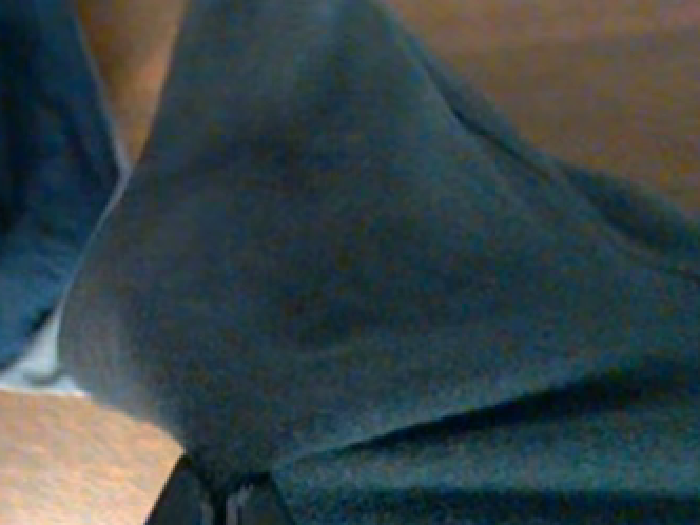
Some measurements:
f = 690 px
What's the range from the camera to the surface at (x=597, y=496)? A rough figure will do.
about 8 inches
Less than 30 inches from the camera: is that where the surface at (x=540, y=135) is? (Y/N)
Y
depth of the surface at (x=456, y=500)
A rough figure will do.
about 7 inches
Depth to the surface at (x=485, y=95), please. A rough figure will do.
about 11 inches
